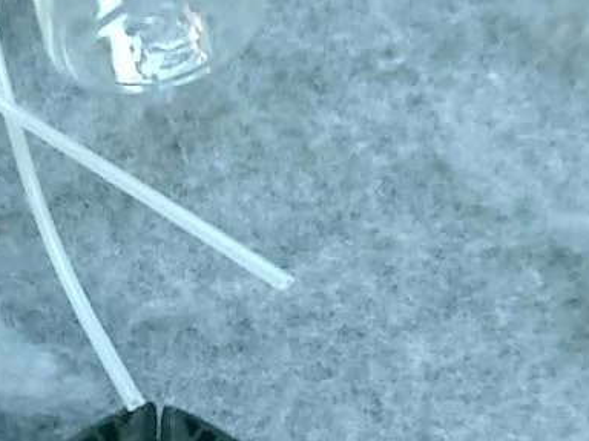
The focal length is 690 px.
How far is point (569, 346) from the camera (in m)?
0.140
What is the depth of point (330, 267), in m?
0.143
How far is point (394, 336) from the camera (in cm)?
14.1
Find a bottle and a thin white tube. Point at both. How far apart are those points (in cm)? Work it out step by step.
Bottle: at (143, 6), depth ≈ 14.9 cm
Thin white tube: at (94, 331), depth ≈ 14.2 cm
Gap across the image ≈ 7.0 cm
Depth gap = 14.9 - 14.2 = 0.7 cm
Total distance = √(gap across the image² + depth gap²) = √(7.0² + 0.7²) = 7.0 cm
